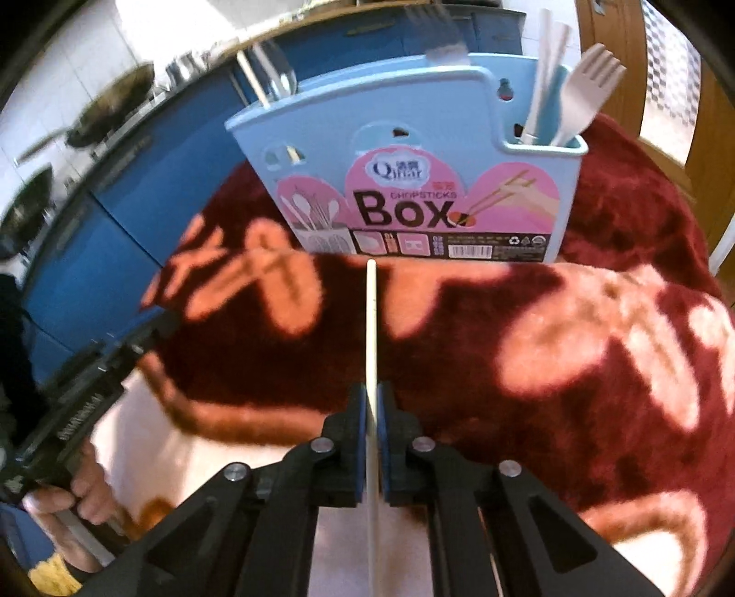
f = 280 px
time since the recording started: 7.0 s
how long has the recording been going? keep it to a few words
7.0 s
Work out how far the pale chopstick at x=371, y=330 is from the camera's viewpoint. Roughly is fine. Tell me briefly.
The depth is 0.13 m.
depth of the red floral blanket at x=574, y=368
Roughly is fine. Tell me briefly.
Approximately 0.11 m.
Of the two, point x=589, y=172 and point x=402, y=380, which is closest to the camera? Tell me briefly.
That's point x=402, y=380.
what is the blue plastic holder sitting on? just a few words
on a dark red patterned blanket
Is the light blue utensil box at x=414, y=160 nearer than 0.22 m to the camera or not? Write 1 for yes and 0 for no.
1
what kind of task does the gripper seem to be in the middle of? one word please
tidying
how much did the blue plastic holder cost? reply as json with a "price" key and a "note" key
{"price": null, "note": "can't tell the cost from the photo"}
